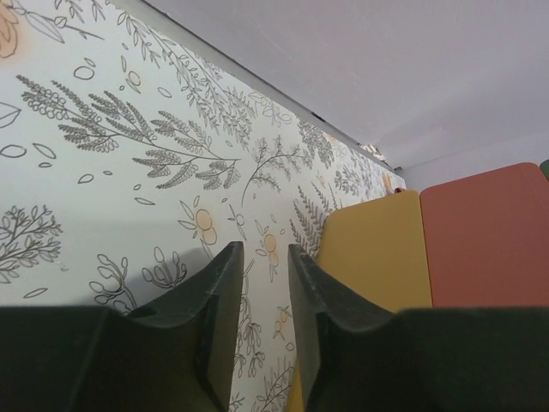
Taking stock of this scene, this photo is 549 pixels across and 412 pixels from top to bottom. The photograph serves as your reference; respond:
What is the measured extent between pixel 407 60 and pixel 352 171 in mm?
133

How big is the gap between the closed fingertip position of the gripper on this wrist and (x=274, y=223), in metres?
0.07

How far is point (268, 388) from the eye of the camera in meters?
0.17

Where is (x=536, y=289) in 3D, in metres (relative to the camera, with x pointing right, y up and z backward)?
(0.129, -0.038, -0.159)

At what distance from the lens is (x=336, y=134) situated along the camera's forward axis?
44.5cm

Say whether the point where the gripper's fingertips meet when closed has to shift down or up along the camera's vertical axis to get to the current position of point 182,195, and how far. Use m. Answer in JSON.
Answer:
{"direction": "up", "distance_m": 0.024}

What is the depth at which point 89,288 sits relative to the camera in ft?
0.34

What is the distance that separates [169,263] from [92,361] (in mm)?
105

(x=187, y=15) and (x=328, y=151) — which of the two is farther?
(x=328, y=151)

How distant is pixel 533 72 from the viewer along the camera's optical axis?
40.1cm

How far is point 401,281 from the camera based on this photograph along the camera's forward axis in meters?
0.20

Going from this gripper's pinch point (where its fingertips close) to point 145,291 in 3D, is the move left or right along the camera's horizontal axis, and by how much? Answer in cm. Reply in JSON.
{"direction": "left", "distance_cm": 4.3}

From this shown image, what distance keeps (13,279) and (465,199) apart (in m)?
0.24

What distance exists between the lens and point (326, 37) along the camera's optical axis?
0.26 metres

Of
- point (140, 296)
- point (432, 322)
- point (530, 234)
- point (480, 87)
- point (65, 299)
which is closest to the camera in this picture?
point (432, 322)

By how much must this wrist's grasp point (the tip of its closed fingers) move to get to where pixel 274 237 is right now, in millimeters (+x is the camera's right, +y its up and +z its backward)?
(5, 1, -60)

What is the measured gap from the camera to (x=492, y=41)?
31.4cm

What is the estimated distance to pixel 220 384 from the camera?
85mm

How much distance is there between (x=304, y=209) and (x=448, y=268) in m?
0.11

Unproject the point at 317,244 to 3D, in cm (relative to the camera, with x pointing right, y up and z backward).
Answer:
(3.9, -2.8, -26.6)

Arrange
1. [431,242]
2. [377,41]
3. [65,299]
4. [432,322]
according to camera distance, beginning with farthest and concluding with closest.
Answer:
[377,41], [431,242], [65,299], [432,322]

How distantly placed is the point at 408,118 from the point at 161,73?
43.0cm

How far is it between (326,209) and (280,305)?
0.411 feet

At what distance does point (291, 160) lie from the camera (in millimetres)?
261

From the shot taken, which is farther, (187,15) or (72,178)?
(187,15)

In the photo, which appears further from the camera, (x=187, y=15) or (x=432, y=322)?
(x=187, y=15)

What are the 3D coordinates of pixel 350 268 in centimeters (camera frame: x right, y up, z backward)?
(5.7, -4.1, -23.2)
